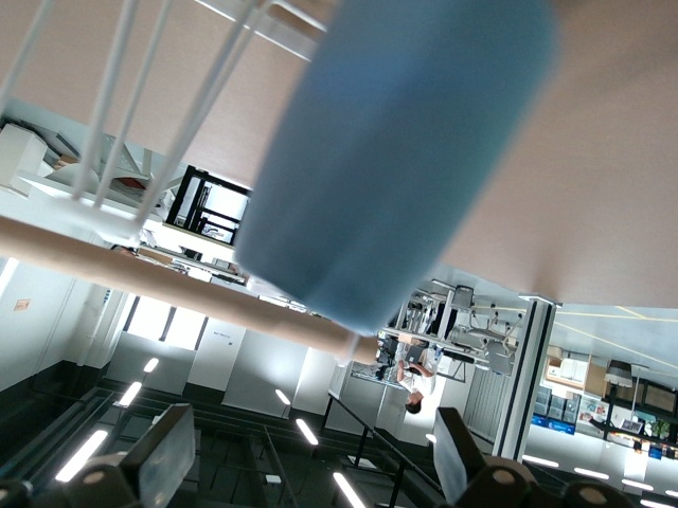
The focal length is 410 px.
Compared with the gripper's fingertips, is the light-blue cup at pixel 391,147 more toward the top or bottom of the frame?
Top
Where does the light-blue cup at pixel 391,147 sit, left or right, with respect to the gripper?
Right
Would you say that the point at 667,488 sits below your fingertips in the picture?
Yes
